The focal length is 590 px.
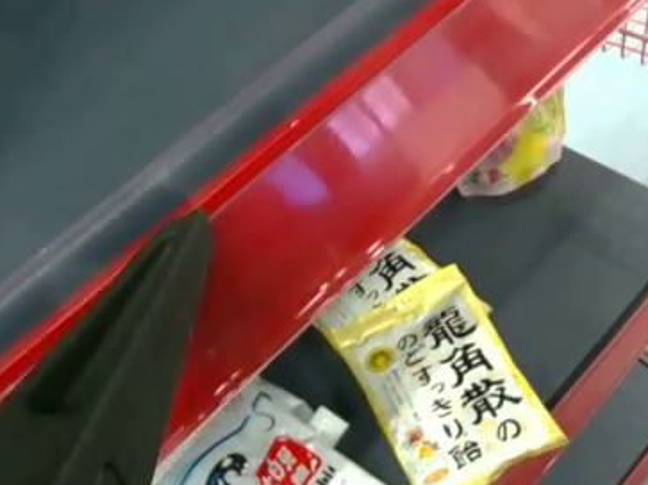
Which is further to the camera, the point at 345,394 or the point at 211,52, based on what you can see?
the point at 345,394

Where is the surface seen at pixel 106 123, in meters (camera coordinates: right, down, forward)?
(-0.052, -0.028, 0.150)

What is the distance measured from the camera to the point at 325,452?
1.581ft

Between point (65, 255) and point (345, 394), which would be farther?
point (345, 394)

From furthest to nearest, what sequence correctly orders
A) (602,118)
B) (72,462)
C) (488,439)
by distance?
(602,118), (488,439), (72,462)

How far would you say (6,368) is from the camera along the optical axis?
0.392 ft

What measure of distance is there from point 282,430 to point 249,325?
0.39 m

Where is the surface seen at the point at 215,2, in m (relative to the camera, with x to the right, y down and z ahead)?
(-0.029, -0.066, 0.169)

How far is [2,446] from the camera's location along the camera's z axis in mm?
76

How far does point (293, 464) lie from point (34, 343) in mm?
390

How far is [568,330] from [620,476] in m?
0.41

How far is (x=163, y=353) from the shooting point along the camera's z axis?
0.330ft

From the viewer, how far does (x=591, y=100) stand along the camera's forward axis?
1275 millimetres

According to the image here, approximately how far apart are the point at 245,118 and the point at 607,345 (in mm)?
456

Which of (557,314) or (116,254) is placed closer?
(116,254)

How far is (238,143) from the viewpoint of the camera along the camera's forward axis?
132 mm

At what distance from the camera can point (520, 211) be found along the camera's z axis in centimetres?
59.3

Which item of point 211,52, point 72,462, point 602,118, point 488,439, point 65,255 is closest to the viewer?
point 72,462

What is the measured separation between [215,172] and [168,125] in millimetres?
19

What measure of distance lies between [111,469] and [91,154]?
0.276 feet

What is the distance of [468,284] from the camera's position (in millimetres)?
541

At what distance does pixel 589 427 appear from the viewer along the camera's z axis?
812 mm

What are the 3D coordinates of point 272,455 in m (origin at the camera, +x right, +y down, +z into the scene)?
(-0.041, 0.176, 0.483)
